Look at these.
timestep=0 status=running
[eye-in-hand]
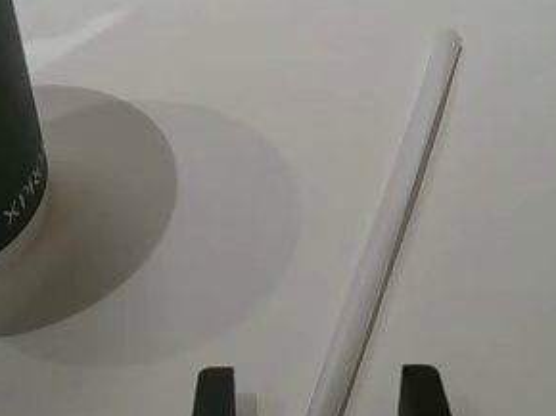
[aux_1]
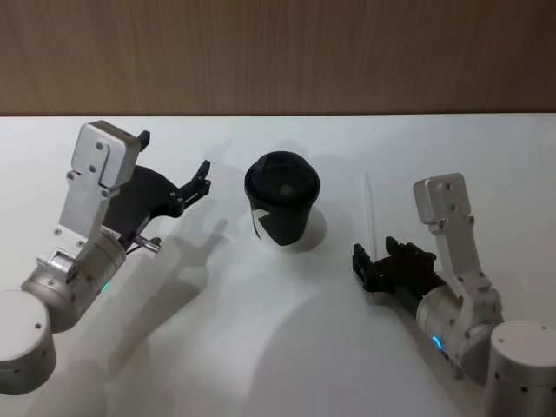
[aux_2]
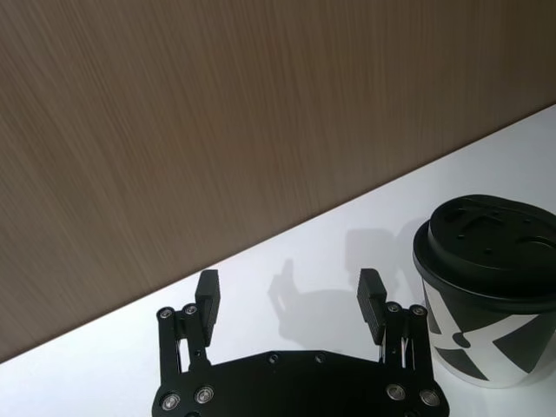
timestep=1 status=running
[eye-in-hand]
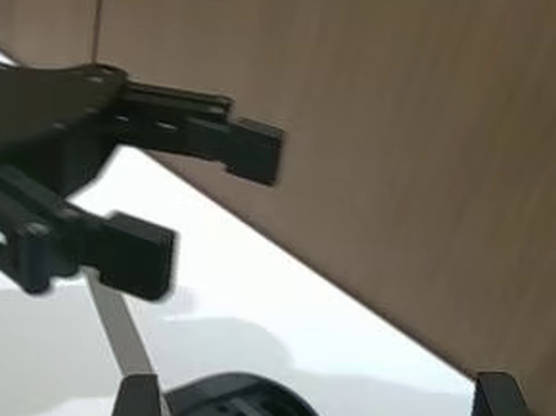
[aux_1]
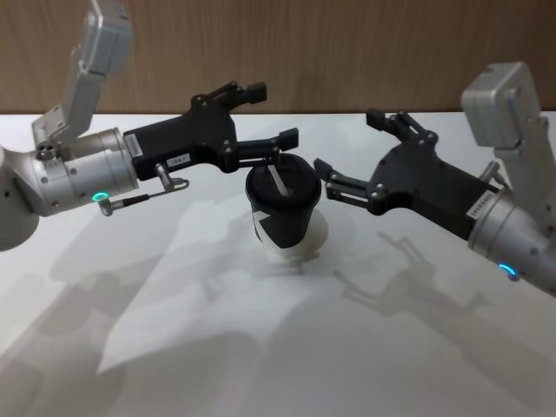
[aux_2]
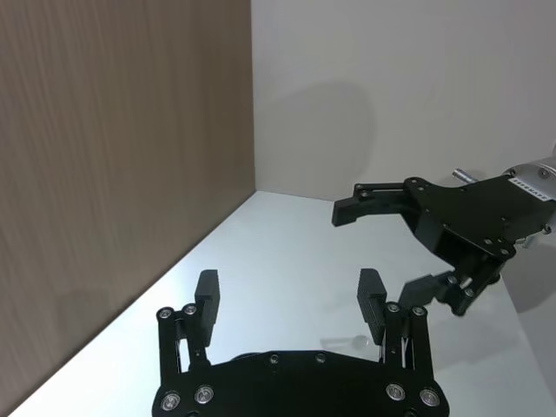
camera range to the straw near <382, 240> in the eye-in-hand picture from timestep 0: 0.209 m
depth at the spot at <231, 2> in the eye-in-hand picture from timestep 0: 0.276 m
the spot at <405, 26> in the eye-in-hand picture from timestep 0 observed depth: 0.266 m
